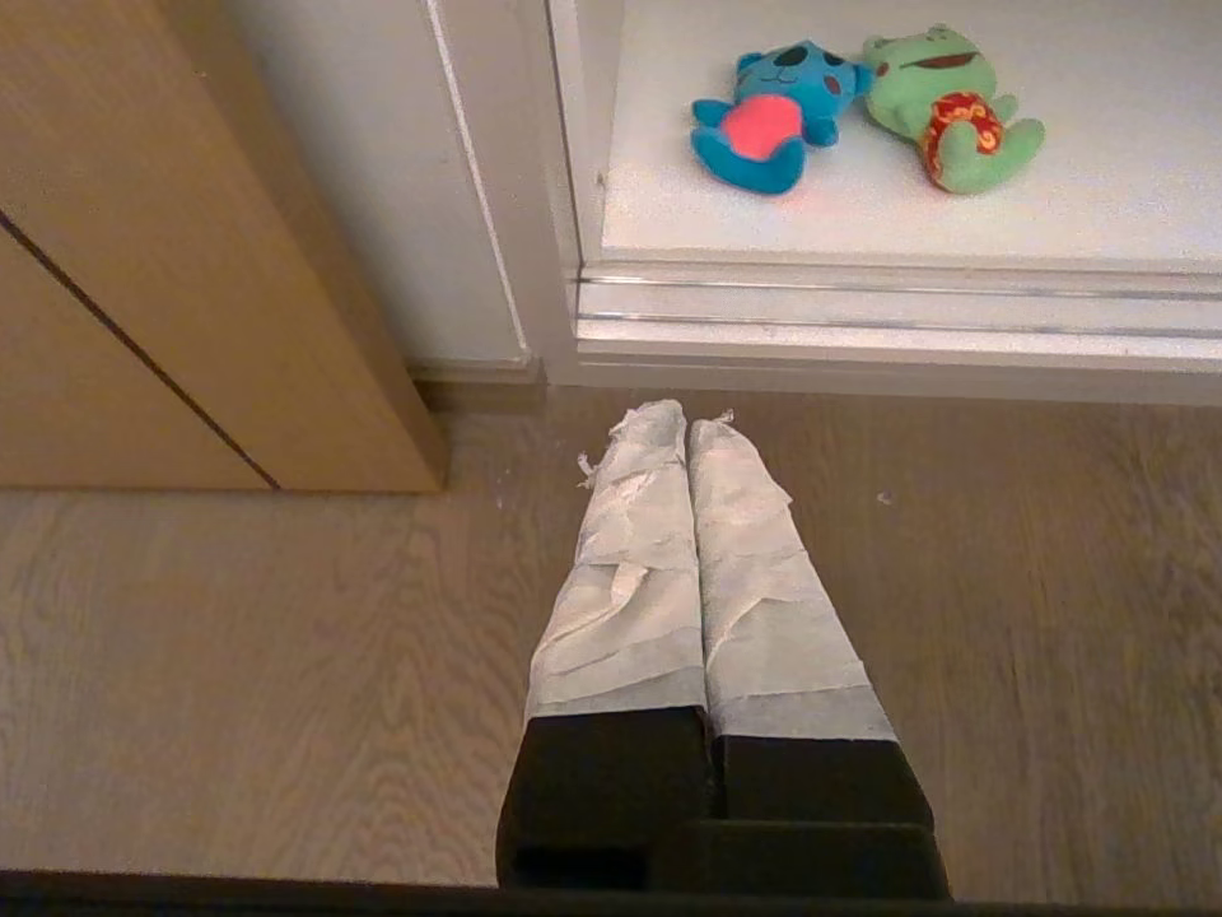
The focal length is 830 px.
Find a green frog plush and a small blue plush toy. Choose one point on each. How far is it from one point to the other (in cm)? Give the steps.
Green frog plush: at (934, 103), depth ≈ 79.2 cm
Small blue plush toy: at (798, 84), depth ≈ 79.2 cm
Offset across the image ≈ 13.4 cm
Depth offset = 79.2 - 79.2 = 0.0 cm
Straight-line distance = sqrt(offset across the image^2 + depth offset^2) = sqrt(13.4^2 + 0.0^2) = 13.4 cm
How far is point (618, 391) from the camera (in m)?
0.856
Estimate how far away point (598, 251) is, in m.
0.833
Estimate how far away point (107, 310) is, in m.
0.525
